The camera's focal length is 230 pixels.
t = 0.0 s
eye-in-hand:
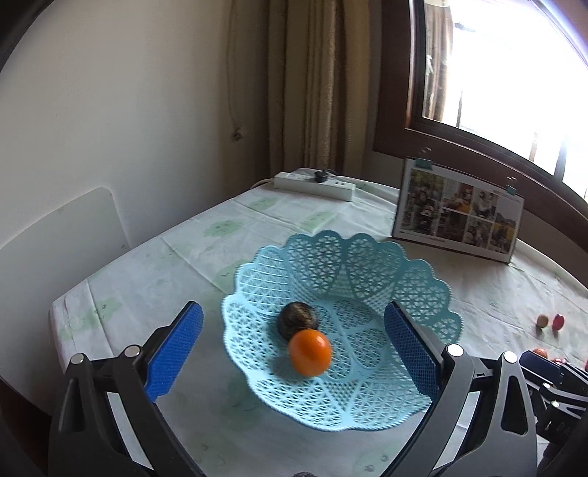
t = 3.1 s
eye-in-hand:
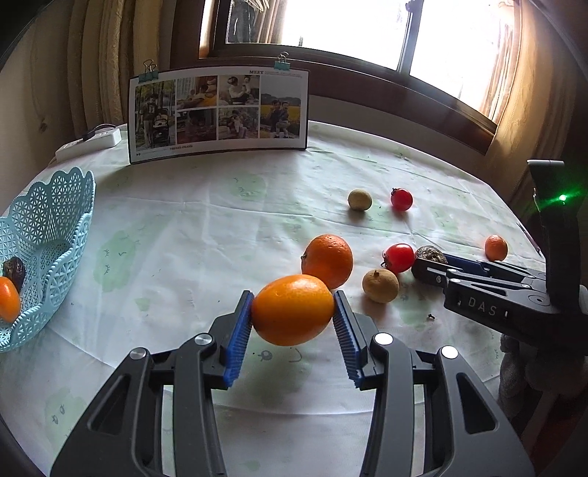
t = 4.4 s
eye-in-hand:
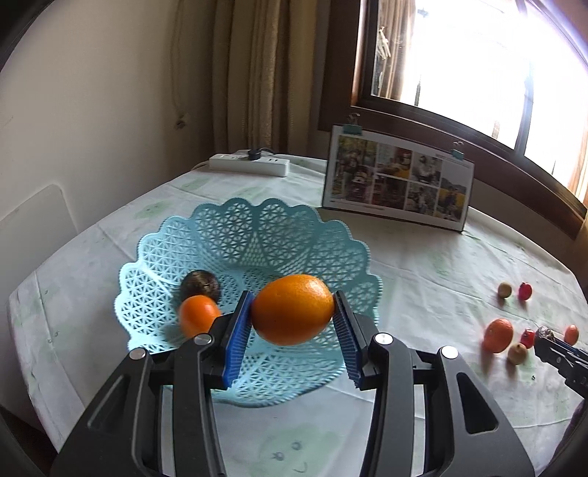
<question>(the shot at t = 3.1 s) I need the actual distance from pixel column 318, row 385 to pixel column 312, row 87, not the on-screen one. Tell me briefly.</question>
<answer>Approximately 758 mm.</answer>
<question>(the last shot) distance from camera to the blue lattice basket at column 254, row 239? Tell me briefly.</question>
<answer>I'd estimate 256 mm.</answer>
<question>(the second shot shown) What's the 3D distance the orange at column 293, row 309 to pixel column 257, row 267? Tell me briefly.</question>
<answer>They're about 79 mm apart.</answer>
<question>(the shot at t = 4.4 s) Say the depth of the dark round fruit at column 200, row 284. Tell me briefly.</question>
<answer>185 mm.</answer>
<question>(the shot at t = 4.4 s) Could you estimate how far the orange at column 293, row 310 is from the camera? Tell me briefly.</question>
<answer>Its depth is about 99 mm.</answer>
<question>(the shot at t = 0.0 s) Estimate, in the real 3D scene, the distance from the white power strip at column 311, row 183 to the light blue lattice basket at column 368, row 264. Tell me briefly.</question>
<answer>roughly 286 mm</answer>
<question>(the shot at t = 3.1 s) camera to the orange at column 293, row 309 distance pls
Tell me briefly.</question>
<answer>The depth is 99 mm.</answer>
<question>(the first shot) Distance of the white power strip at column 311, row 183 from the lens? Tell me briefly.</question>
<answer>It's 493 mm away.</answer>
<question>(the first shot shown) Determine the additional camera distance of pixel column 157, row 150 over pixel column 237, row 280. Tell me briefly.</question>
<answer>329 mm farther.</answer>
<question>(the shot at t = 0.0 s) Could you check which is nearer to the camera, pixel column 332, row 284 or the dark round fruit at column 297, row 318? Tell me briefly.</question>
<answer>The dark round fruit at column 297, row 318 is the nearer one.</answer>
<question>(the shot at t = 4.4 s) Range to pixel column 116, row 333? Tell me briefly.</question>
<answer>Around 153 mm.</answer>
